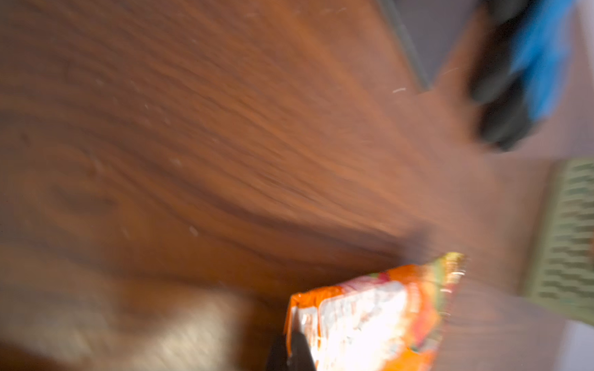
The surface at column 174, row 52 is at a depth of 9.2 cm.
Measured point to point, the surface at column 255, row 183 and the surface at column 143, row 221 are 4.9 cm apart.
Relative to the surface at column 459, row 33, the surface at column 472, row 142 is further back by 3.4 cm.
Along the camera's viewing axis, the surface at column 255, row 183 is 11.2 cm out.
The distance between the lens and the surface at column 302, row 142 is 12.6 cm.
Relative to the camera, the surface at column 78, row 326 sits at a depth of 7.7 cm.
